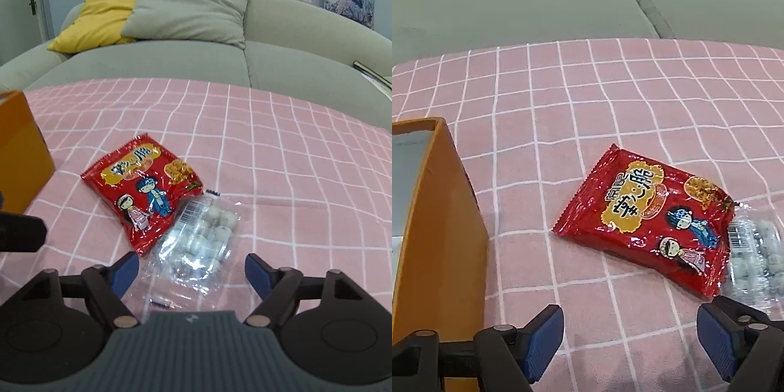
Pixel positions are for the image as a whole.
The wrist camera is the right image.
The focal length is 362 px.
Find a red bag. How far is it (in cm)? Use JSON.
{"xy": [653, 221], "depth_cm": 24.6}
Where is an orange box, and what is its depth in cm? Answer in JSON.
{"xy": [444, 232], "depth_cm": 16.1}
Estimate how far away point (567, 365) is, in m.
0.209
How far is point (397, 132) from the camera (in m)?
0.161
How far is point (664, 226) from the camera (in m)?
0.245
